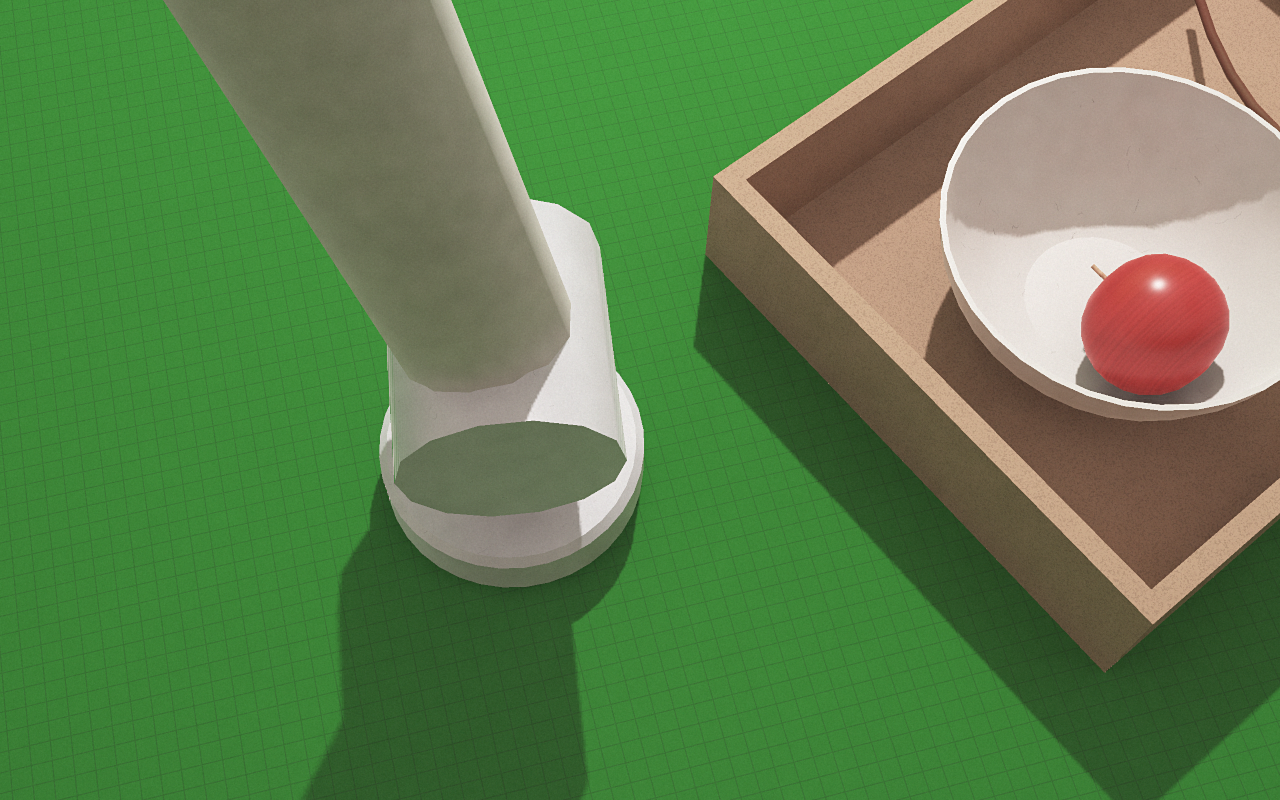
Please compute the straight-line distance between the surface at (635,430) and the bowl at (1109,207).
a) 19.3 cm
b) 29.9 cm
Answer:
b
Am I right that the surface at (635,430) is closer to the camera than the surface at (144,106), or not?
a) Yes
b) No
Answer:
a
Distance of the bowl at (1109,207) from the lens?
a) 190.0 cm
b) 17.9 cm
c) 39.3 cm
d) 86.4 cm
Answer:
d
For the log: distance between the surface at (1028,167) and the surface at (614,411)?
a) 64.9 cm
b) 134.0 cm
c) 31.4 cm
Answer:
c
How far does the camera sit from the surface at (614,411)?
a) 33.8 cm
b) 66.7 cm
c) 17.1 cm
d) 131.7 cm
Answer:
b
